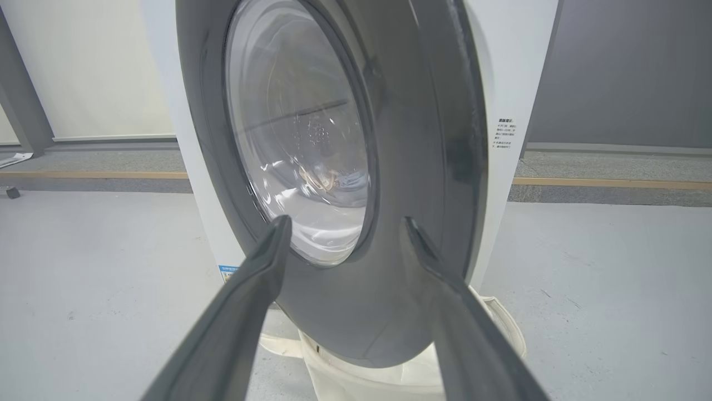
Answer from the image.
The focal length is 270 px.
> I'm wondering how far the point at 563,291 is from the point at 608,167. I need it in mm. No need to be exact. Leave out the unit.
794
> Can you tell how far the point at 545,140 is from the camera in mm? No need to be exact. Leave out the unit.
1315
> Depth estimate for the point at 79,240, please. I need it in mm. No need to be exact. Leave out the unit.
1026
> The point at 563,291 or the point at 124,201, farther from camera?
point at 124,201
> Depth estimate for the point at 608,167, please. I need it in mm. No need to be exact. Leave out the unit.
1170
> Tell me the distance between the camera and the point at 499,151. I need it in mm. No need to be exact. Leave out the unit.
441
> the depth at the point at 97,225 in mm? No need to be exact. Leave out the unit.
1126
> How far from the point at 124,201 is the point at 79,240 in mm? No need to be exact. Leave out the unit.
332
